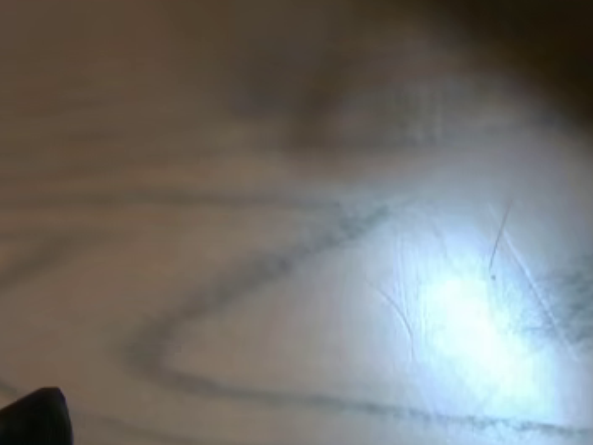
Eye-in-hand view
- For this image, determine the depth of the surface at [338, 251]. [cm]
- Looks like 14.6 centimetres.
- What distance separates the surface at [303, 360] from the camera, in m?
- Close to 0.162 metres.
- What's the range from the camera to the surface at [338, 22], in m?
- Approximately 0.127 metres.
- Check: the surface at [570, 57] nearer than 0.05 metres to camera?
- No
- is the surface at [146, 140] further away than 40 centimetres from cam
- No
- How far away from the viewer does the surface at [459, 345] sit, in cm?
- Looks like 14.0 centimetres.
